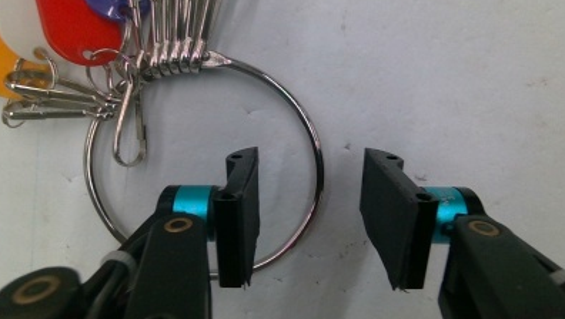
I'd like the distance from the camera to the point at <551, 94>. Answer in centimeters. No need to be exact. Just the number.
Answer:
11
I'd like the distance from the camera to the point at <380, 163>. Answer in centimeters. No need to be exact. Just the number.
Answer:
8
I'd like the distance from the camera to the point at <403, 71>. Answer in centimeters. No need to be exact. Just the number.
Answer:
11
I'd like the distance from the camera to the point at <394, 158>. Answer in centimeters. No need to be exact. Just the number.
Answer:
9
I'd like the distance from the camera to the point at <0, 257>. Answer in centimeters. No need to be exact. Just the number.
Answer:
12
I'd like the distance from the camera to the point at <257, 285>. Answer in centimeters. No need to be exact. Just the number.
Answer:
12
